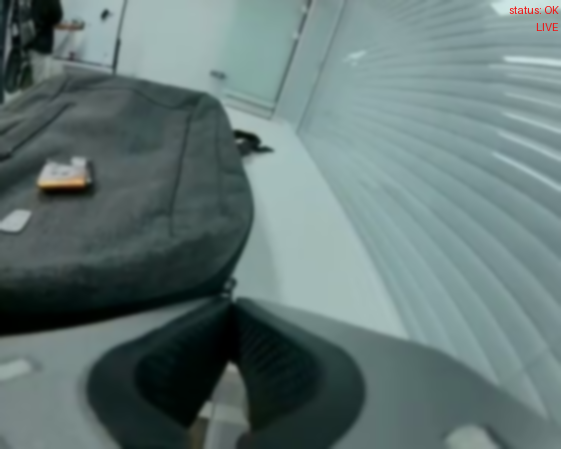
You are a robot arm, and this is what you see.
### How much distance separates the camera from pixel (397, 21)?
35.6 centimeters

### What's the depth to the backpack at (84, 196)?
12.8 centimeters

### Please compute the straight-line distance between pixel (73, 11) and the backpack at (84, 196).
332.5 centimeters

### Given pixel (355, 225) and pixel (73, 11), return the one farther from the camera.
Pixel (73, 11)

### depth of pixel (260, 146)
50.9 centimeters

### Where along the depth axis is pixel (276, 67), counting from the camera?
243.8 centimeters

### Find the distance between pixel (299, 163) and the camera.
53.4 centimeters

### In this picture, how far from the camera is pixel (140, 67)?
221.6 centimeters

